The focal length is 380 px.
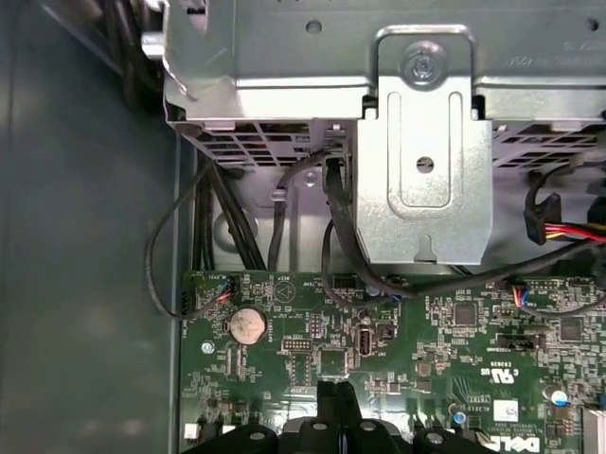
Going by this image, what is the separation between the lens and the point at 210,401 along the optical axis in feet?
0.706

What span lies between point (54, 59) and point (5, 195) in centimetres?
4.9

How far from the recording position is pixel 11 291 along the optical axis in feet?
0.334

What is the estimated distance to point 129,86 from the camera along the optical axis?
147 millimetres

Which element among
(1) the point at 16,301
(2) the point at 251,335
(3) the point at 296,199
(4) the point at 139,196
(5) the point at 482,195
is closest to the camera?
(1) the point at 16,301

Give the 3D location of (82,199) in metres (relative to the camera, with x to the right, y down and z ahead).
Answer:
(-0.079, -0.012, 0.132)

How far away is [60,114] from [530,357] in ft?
0.816

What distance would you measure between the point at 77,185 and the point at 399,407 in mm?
193

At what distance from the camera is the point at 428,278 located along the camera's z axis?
212mm

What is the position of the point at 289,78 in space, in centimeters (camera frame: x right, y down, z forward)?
(-0.5, -5.6, 13.7)

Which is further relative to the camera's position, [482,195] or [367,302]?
[367,302]

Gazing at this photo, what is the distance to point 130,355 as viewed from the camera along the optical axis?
16.6 centimetres

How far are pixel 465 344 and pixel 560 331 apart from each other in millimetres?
53

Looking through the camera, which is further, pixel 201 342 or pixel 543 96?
pixel 201 342

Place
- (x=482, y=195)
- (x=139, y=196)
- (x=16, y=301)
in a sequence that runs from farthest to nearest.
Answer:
(x=139, y=196)
(x=482, y=195)
(x=16, y=301)

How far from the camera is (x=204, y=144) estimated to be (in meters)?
0.175

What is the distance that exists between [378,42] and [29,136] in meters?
0.118

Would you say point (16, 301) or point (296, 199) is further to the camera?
point (296, 199)

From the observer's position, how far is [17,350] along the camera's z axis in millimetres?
104

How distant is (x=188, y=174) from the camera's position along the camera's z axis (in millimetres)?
221

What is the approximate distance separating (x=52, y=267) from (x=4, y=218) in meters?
0.024

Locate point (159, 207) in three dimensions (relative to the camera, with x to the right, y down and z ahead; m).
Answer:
(-0.075, -0.013, 0.195)

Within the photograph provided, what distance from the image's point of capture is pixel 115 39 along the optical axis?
0.427ft
